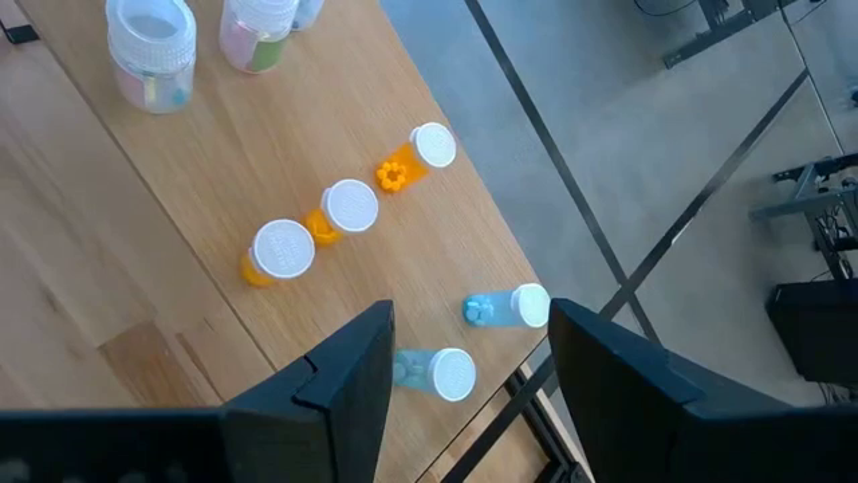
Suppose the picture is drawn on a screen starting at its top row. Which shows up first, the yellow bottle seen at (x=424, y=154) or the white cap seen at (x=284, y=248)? the yellow bottle
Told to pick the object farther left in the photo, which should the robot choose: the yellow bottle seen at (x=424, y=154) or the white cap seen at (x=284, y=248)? the white cap
